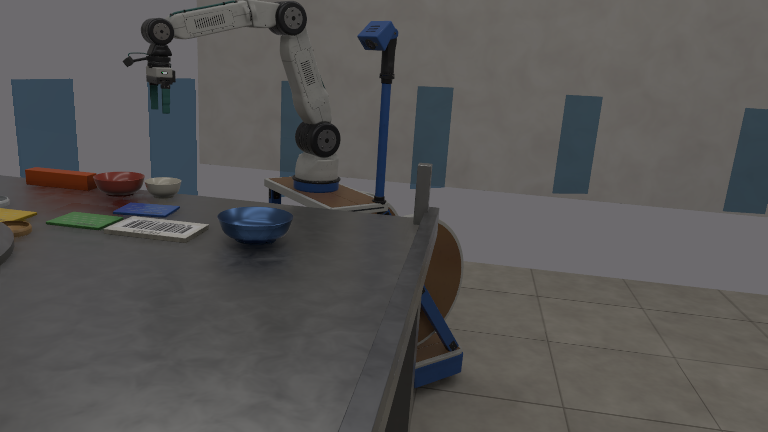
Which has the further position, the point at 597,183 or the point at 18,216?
the point at 597,183

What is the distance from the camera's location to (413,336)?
177.5 centimetres

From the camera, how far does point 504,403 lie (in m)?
2.384

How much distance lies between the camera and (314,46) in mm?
6302

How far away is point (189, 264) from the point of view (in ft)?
4.291

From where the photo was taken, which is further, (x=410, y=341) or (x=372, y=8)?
(x=372, y=8)

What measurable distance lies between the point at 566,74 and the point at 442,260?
4.265 m

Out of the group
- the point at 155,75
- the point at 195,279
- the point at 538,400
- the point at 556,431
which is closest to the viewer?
the point at 195,279

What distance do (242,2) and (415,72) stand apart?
4498mm

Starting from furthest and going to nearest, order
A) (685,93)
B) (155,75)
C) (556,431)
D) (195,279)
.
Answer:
(685,93), (556,431), (155,75), (195,279)

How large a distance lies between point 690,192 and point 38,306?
627.7 centimetres

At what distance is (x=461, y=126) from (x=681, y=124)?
2.195 meters

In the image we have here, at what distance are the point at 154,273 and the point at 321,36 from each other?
17.783ft

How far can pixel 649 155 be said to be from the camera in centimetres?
602.7

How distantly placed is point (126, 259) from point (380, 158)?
95.1cm

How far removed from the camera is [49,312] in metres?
1.037

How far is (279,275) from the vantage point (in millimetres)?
1278

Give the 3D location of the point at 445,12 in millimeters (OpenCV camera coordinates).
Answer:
(629, -2080, 6003)

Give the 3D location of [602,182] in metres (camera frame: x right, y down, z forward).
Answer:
(2.295, -0.352, 6.168)

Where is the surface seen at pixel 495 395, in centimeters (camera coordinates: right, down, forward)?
(46.3, 74.5, 243.7)

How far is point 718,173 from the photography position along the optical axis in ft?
19.563

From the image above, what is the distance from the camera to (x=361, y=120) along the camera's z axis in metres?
6.417

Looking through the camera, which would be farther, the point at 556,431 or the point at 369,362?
the point at 556,431
